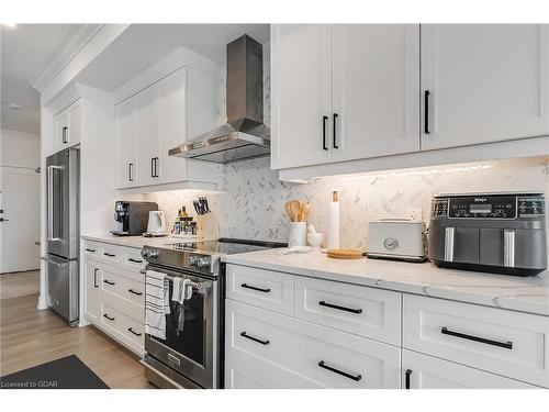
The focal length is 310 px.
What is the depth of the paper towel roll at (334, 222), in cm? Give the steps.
Edges: (334, 202), (333, 249)
Real size ≈ 26.6 cm
Size in the image = √((334 − 333)² + (249 − 202)²) = 47 px
Distance from the camera = focal length × real size ÷ size in the image = 310 × 26.6 ÷ 47 = 175.4 cm
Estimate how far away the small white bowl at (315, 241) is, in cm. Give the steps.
Edges: (307, 239), (324, 239)
Real size ≈ 10.2 cm
Size in the image = 324 − 307 = 17 px
Distance from the camera = focal length × real size ÷ size in the image = 310 × 10.2 ÷ 17 = 186.0 cm
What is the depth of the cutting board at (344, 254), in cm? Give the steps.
Edges: (326, 253), (362, 254)
Real size ≈ 17.5 cm
Size in the image = √((362 − 326)² + (254 − 253)²) = 36 px
Distance from the camera = focal length × real size ÷ size in the image = 310 × 17.5 ÷ 36 = 150.7 cm
